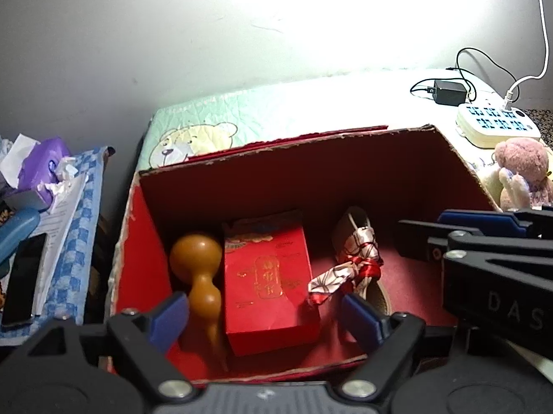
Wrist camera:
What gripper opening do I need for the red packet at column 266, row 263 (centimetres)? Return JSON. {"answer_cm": 7.9}
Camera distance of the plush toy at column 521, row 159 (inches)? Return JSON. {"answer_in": 10.1}
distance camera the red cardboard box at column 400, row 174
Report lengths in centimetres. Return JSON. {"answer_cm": 31.2}
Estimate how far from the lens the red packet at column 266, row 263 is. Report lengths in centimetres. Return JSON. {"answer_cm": 29.1}
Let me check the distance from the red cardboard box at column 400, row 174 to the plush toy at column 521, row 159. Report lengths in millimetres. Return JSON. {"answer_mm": 149}
